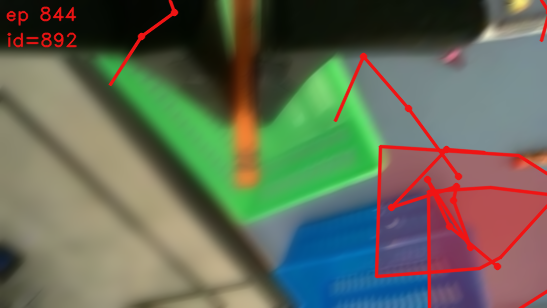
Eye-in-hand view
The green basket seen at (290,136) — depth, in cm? The green basket seen at (290,136) sits about 22.6 centimeters away.
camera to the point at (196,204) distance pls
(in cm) Approximately 26.1 centimeters.
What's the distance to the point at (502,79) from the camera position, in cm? Around 18.5 centimeters.
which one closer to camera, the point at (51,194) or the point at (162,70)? The point at (162,70) is nearer the lens.
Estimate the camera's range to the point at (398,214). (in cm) It's about 22.9 centimeters away.
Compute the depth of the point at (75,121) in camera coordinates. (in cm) Estimated at 122.8 centimeters.
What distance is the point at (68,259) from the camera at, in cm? About 185.4 centimeters from the camera.
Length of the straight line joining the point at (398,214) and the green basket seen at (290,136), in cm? I'd say 10.9 centimeters.
